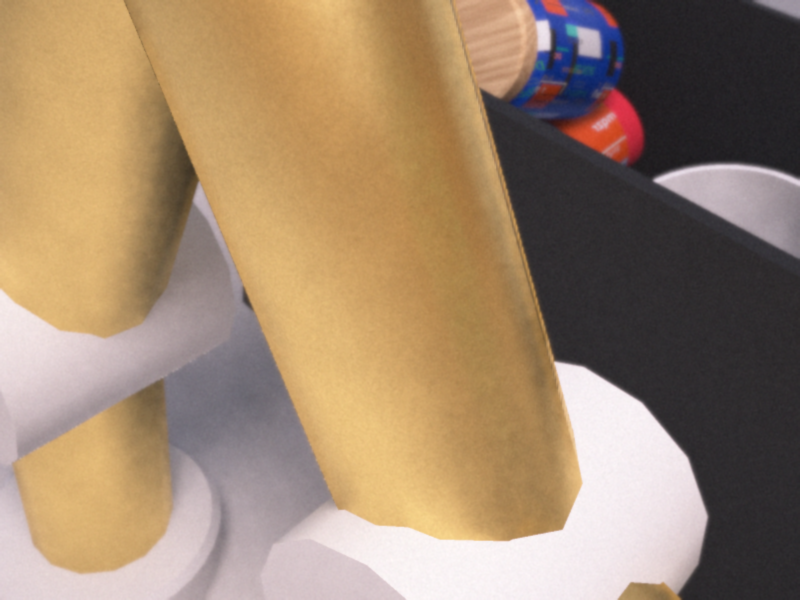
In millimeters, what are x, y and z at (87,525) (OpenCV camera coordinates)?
(-127, 92, 336)

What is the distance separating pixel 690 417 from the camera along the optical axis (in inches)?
12.87

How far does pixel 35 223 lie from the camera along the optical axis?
0.723ft

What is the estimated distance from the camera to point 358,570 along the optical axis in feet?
0.571

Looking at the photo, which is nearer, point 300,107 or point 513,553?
point 300,107

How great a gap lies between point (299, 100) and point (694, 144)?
46.8 cm

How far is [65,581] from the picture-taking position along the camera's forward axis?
353mm

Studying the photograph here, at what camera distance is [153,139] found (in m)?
0.201

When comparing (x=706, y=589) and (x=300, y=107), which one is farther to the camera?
(x=706, y=589)

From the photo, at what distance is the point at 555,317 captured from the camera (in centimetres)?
35.9

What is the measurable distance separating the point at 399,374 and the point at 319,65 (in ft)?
0.199

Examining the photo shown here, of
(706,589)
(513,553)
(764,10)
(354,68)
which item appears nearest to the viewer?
(354,68)

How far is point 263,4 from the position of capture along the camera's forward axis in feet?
0.447

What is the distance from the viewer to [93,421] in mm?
299

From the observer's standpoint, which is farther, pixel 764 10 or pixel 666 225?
pixel 764 10

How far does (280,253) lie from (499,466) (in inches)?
2.54

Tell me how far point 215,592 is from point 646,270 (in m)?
0.251

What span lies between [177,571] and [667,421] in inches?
8.68

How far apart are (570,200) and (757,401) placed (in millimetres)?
103

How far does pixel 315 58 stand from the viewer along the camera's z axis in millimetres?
140

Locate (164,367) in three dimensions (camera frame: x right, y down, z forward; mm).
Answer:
(-86, 25, 300)

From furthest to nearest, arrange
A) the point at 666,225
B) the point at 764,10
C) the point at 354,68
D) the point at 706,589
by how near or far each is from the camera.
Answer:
1. the point at 764,10
2. the point at 706,589
3. the point at 666,225
4. the point at 354,68

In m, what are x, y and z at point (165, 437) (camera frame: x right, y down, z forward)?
(-0.100, 0.058, 0.351)
